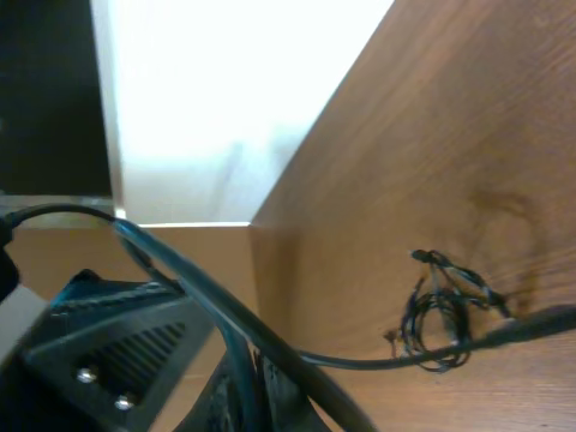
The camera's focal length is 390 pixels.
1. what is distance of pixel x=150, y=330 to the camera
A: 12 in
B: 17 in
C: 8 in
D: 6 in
D
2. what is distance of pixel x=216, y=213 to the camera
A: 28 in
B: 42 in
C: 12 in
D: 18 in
B
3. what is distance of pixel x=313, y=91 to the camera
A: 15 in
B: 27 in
B
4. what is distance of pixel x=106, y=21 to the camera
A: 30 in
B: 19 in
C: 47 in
B
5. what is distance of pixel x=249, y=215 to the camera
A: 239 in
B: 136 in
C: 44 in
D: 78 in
C
